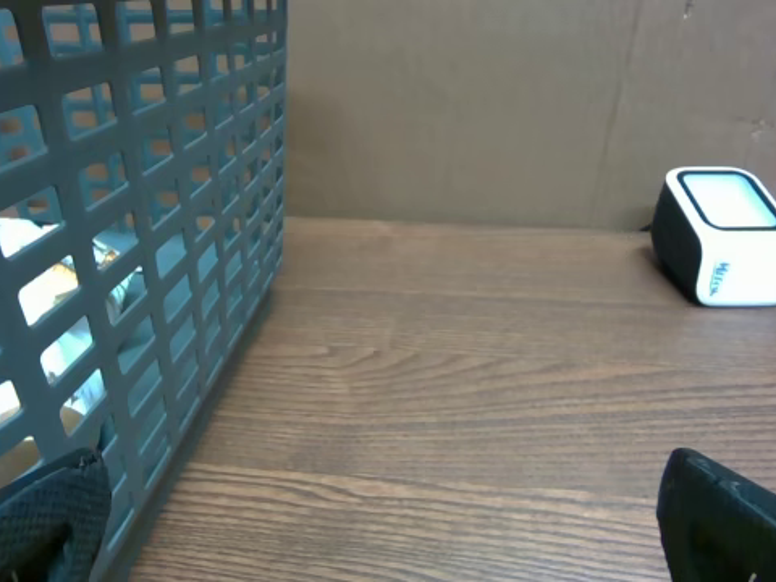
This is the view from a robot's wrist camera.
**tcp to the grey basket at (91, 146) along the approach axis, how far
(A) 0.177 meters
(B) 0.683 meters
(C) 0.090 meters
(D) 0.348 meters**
(C)

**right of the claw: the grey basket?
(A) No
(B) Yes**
(A)

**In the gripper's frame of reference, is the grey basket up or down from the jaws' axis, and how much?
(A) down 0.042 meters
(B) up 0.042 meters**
(B)

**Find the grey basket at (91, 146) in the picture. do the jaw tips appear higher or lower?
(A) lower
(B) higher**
(A)

